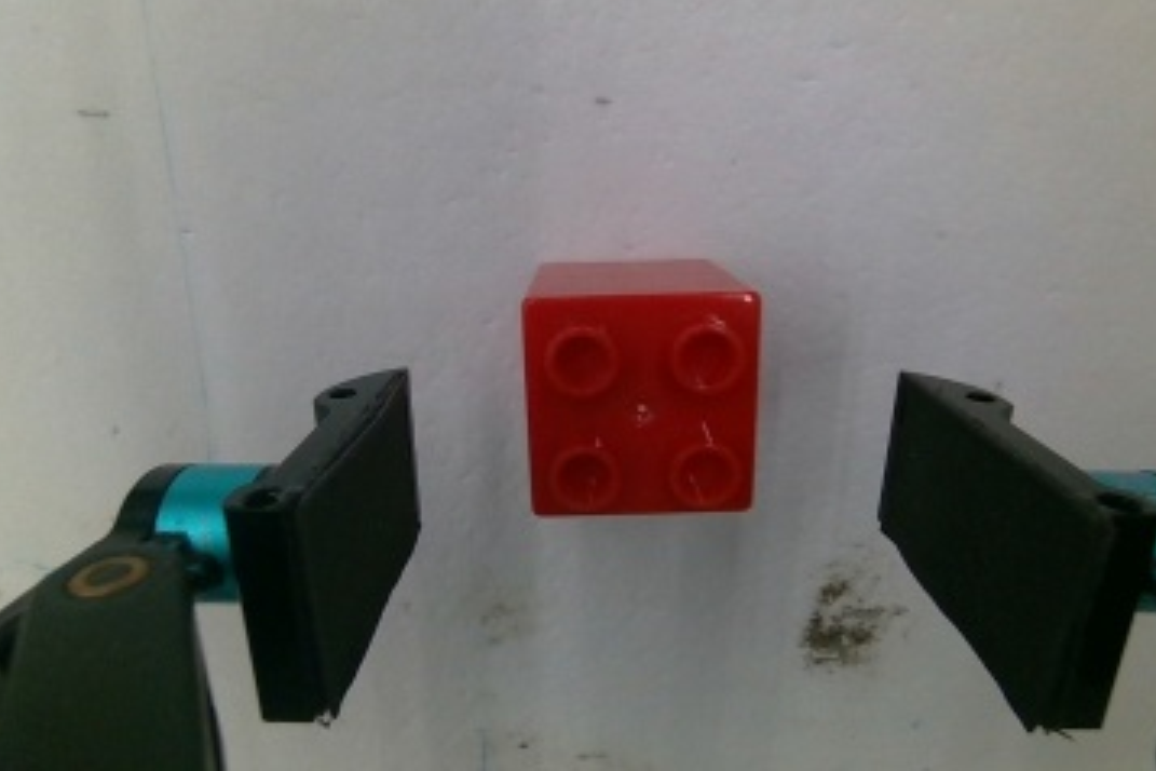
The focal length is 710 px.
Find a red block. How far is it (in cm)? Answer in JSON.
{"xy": [639, 387], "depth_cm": 9.1}
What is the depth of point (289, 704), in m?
0.071
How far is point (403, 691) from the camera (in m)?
0.152
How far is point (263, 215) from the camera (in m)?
0.124
